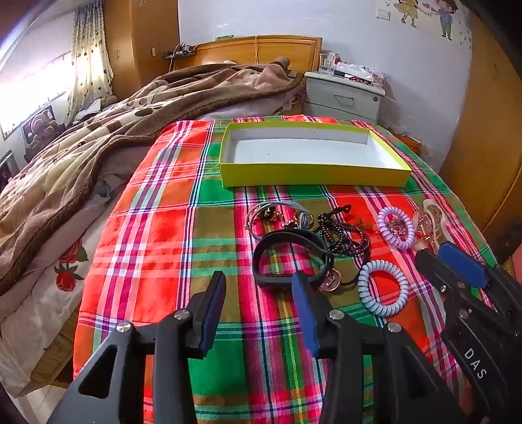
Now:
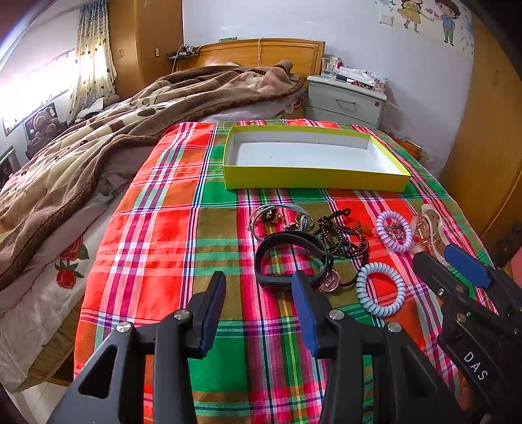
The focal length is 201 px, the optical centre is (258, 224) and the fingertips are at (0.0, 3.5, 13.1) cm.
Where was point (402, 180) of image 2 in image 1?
[403, 175]
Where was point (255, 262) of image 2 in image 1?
[253, 262]
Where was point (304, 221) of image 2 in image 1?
[303, 218]
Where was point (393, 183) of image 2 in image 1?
[394, 178]
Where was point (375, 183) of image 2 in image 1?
[375, 178]
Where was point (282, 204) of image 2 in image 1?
[280, 202]
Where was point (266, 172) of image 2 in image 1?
[263, 169]
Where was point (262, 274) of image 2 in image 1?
[261, 274]
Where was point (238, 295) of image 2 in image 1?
[236, 295]
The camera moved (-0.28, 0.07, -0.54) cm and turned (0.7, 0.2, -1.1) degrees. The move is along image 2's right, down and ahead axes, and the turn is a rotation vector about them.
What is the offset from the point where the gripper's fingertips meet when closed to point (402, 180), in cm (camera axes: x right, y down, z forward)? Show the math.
In image 1: (403, 175)
Lens distortion: too large to triangulate
Depth ≈ 24.4 cm
Right of the camera ≈ 22.1 cm
Down from the camera ≈ -6.6 cm
From the fingertips = (right, down, depth) − fingertips = (22.1, -6.6, 24.4) − (0.0, 3.5, 13.1) = (22.1, -10.1, 11.3) cm
If I closed now, would that point be between the fingertips? no
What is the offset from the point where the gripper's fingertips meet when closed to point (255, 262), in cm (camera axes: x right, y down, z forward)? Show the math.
In image 1: (253, 262)
Lens distortion: small
With the camera's turn undone = (253, 262) rotated by (-0.7, -0.2, 1.1) degrees = (252, 264)
Disparity in x = 252 − 255 = -3 px, too small to triangulate
Depth ≈ 16.9 cm
Right of the camera = (x − centre x) × depth ÷ focal length = (255 − 258) × 16.9 ÷ 201 = -0.3 cm
Down from the camera = (y − centre y) × depth ÷ focal length = (262 − 224) × 16.9 ÷ 201 = 3.2 cm
From the fingertips = (right, down, depth) − fingertips = (-0.3, 3.2, 16.9) − (0.0, 3.5, 13.1) = (-0.3, -0.3, 3.8) cm
If I closed now, would that point be between the fingertips? no
